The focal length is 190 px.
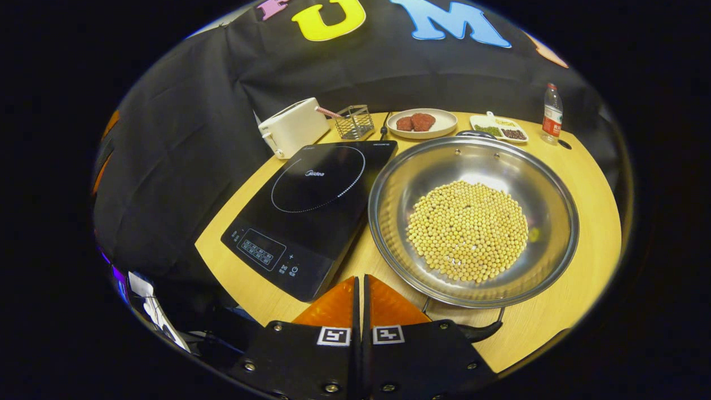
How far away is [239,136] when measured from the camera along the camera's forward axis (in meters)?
0.84

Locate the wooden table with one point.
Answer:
[583,183]

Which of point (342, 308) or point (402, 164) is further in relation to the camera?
point (402, 164)

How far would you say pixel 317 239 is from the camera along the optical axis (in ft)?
0.73

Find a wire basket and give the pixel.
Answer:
(355, 120)

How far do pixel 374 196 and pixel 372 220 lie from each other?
3.7 centimetres

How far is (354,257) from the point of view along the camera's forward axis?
24.5cm

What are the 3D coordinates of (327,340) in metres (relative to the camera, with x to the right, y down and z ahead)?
(-0.012, 0.067, 0.054)

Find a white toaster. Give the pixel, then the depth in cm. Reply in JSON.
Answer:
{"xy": [292, 127], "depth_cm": 48.4}

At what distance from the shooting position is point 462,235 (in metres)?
0.20

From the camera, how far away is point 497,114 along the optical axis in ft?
1.34

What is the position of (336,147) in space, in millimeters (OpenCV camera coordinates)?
(-44, -135, 397)

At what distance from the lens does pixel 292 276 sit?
7.43 inches

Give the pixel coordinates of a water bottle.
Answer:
(552,113)

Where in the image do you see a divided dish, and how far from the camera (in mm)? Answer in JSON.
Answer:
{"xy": [498, 128], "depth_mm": 339}

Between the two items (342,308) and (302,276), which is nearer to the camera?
(342,308)

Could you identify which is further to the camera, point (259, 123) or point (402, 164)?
point (259, 123)

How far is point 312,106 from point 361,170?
408 mm

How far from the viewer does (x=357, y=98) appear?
0.62 m

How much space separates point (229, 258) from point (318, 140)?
1.660 feet

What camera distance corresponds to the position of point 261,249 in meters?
0.23

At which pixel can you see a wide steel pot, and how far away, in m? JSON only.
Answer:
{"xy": [390, 183], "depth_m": 0.238}

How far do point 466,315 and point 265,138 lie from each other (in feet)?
2.09
